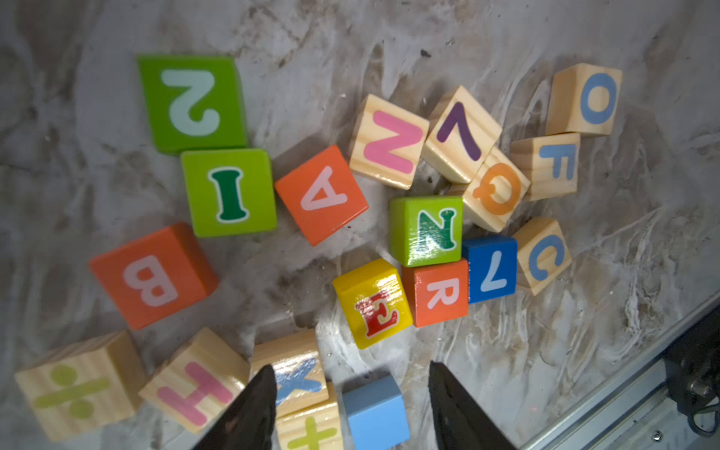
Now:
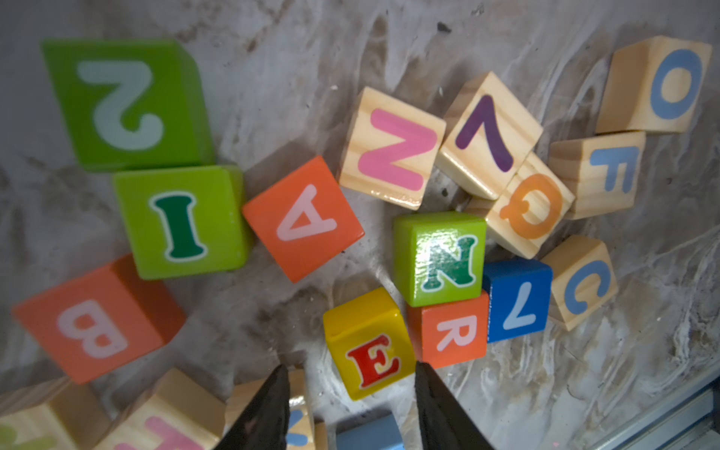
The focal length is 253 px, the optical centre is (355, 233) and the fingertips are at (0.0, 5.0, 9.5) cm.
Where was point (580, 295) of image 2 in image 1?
[541, 264]
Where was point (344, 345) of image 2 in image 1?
[352, 298]
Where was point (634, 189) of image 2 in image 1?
[576, 178]
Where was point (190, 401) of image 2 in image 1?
[221, 353]
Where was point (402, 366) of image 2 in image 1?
[400, 319]
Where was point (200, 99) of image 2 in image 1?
[242, 101]
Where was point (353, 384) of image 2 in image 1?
[359, 333]
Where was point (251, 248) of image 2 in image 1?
[278, 220]
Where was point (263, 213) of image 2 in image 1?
[291, 188]
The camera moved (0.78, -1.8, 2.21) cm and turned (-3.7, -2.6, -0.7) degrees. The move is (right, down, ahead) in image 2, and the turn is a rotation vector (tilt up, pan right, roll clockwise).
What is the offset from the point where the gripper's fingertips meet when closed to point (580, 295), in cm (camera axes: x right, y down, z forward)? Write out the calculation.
In image 1: (541, 264)
Lens distortion: small
With the camera's turn undone = (541, 264) rotated by (3.7, 2.6, 0.7) degrees = (558, 251)
Disparity in y = 251 − 295 = -44 px
Pixels from centre = 251 − 233 = 18 px
Depth = (focal length × move down − pixels from centre × move ahead) / disparity = (253 × (-1.8) − 18 × 2.21) / (-44) = (-455.4 − 39.78) / (-44) = -495.18 / (-44) = 11.3 cm
Right of the camera ≈ 10.1 cm
Down from the camera ≈ 2.5 cm
From the fingertips = (right, down, depth) − fingertips = (10.1, 2.5, 11.3) − (0.0, 5.0, 9.5) = (10.1, -2.5, 1.8) cm
Would closing now pinch that exact spot? no
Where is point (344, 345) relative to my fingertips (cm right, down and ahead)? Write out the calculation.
In image 1: (352, 298)
Lens distortion: small
With the camera's turn undone = (352, 298) rotated by (3.7, 2.6, 0.7) degrees = (363, 281)
Disparity in y = 281 − 345 = -64 px
Pixels from centre = 281 − 233 = 48 px
Depth = (focal length × move down − pixels from centre × move ahead) / disparity = (253 × (-1.8) − 48 × 2.21) / (-64) = (-455.4 − 106.08) / (-64) = -561.48 / (-64) = 8.8 cm
Right of the camera ≈ -0.4 cm
Down from the camera ≈ 3.6 cm
From the fingertips = (right, down, depth) − fingertips = (-0.4, 3.6, 8.8) − (0.0, 5.0, 9.5) = (-0.4, -1.4, -0.7) cm
Would closing now pinch that exact spot? maybe
